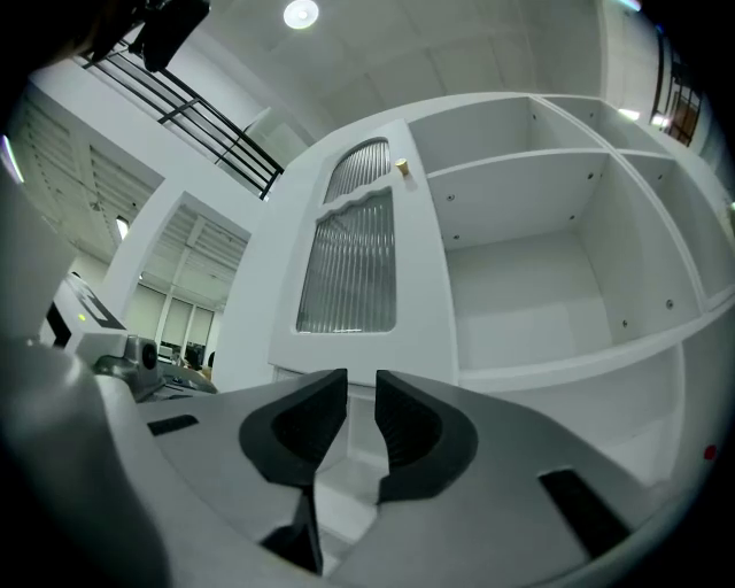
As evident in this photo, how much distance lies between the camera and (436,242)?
19.5cm

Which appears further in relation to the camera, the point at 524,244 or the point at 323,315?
the point at 524,244

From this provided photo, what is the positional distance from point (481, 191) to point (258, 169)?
2.741 metres

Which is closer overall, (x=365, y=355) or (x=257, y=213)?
(x=365, y=355)

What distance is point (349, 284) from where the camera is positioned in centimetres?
25.2

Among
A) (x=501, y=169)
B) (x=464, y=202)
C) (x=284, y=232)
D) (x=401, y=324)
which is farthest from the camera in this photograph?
(x=284, y=232)

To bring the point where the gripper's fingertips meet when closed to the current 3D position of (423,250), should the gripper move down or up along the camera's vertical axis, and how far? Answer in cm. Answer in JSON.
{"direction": "up", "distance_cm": 9.8}

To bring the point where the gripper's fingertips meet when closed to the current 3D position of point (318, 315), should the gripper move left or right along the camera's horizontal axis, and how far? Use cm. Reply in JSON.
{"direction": "left", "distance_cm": 6.6}

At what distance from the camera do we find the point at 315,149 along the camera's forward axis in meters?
1.665

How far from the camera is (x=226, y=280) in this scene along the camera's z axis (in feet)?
9.858

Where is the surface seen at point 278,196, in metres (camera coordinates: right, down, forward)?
(-0.900, -0.942, 1.559)

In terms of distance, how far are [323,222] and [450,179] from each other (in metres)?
0.261

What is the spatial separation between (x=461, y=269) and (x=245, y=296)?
4.080 ft

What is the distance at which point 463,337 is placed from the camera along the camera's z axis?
1.183ft

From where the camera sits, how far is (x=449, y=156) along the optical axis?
456 millimetres

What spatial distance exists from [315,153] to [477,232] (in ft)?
6.500

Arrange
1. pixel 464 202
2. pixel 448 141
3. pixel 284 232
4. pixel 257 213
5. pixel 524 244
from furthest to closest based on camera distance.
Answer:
pixel 257 213, pixel 284 232, pixel 448 141, pixel 524 244, pixel 464 202

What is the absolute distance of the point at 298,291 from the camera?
0.302 metres

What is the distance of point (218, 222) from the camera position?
1.355 m

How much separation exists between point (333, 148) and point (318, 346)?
174.0 cm

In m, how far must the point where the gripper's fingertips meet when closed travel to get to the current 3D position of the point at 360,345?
0.092

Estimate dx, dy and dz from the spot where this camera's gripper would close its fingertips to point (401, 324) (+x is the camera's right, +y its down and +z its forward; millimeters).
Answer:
(45, -15, 75)

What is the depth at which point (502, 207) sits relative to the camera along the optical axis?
0.286m

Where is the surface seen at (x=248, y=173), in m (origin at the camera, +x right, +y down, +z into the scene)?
(-1.523, -1.488, 1.760)

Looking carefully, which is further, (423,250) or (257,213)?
(257,213)

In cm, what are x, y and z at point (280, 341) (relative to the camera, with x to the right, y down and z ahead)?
(-14.6, 9.1, 27.3)

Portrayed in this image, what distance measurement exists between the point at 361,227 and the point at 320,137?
4.113m
